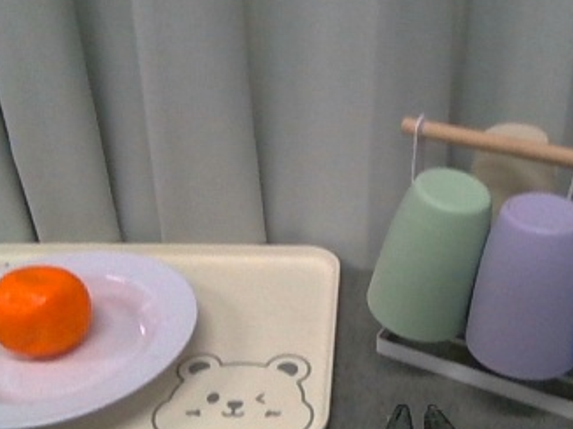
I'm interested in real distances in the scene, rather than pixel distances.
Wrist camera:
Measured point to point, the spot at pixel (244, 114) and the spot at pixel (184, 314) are 18.9 centimetres apart.
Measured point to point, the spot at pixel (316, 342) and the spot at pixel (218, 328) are 8.7 centimetres apart.
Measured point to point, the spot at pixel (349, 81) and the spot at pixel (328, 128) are 5.0 centimetres apart.
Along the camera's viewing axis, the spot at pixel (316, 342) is 57.5 centimetres out.
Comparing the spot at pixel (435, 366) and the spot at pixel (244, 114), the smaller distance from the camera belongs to the spot at pixel (435, 366).
